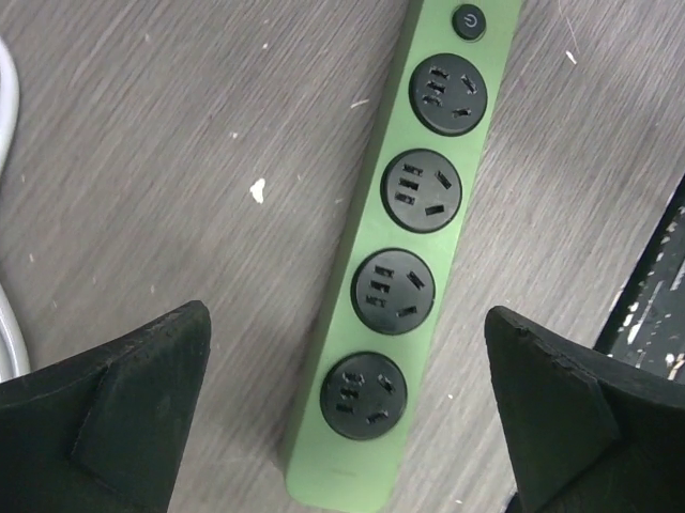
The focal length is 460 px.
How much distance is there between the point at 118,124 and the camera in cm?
20.1

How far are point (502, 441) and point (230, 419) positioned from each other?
0.136 meters

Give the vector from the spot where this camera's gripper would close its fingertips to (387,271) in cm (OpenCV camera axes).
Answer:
(1.8, -1.2, 4.3)

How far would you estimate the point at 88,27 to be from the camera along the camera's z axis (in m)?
0.200

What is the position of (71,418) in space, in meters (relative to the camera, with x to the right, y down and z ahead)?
(-0.045, 0.027, 0.077)

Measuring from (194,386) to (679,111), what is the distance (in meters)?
0.296

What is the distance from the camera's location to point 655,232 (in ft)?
0.843

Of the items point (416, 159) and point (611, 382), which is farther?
point (416, 159)

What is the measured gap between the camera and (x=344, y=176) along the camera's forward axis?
0.723 ft

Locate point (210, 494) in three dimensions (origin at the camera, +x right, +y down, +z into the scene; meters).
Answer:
(-0.058, 0.105, 0.204)

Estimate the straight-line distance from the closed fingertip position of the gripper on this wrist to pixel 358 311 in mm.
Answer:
40

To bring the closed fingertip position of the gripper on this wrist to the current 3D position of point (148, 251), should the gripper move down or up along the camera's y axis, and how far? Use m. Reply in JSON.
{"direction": "up", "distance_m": 0.021}

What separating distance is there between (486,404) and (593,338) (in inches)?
2.81

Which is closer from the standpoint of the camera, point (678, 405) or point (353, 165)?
point (678, 405)

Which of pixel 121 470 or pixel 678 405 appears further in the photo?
pixel 121 470

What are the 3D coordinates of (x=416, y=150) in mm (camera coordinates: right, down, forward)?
(32, -45, 196)

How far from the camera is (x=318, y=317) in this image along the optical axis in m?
0.215

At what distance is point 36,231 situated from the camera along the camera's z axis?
0.193m

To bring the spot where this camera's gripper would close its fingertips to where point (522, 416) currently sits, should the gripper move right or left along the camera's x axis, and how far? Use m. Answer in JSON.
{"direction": "right", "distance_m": 0.044}

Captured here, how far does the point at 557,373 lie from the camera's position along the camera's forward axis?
0.095 meters

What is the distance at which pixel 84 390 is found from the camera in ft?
0.267

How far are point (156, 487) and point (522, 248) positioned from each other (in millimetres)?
198

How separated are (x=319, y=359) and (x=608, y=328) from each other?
167 millimetres

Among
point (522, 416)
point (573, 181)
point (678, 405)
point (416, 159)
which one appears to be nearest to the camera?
point (678, 405)

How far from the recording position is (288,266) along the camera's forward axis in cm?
21.4

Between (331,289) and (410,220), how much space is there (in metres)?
0.045

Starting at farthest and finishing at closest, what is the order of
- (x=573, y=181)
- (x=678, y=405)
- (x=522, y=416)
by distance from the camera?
(x=573, y=181) > (x=522, y=416) > (x=678, y=405)
